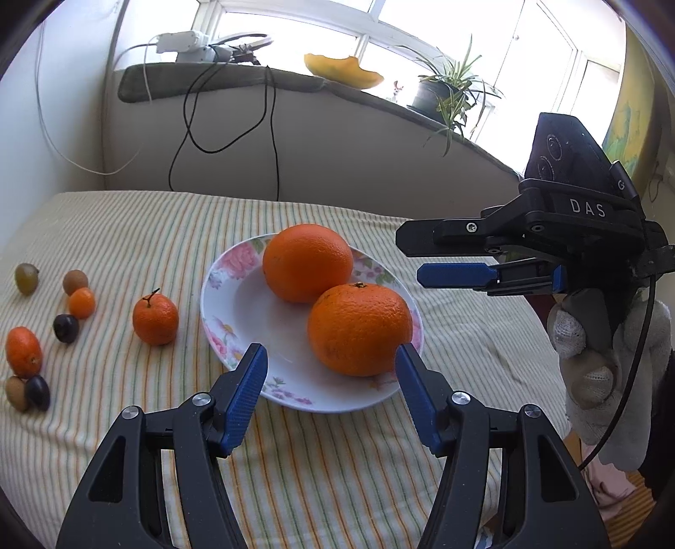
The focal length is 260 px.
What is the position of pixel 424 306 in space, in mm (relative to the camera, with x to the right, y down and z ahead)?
(103, 28, 277)

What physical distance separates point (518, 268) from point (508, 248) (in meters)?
0.068

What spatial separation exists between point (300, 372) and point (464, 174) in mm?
662

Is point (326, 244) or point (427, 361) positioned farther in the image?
point (427, 361)

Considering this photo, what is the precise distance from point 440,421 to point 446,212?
71.0 centimetres

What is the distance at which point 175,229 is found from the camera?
0.811 feet

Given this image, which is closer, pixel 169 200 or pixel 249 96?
pixel 169 200

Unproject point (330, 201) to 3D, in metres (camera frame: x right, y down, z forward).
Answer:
(-0.005, -0.183, 0.580)

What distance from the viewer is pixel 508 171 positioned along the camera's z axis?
0.601 metres

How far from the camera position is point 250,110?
15.27 inches

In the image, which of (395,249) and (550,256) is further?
(395,249)

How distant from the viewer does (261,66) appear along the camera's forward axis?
0.345 m

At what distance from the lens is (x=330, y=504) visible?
113 mm

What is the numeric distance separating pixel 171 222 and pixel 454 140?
24.22 inches

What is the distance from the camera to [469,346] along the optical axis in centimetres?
25.1

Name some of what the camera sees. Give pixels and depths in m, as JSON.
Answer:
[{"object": "striped cloth", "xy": [126, 228], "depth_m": 0.224}, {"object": "white floral bowl", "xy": [236, 304], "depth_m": 0.187}, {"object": "plant", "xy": [446, 93], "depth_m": 0.406}, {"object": "small mandarin", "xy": [155, 318], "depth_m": 0.144}]

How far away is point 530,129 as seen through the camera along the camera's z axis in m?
1.201

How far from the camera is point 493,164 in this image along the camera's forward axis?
1.894 ft
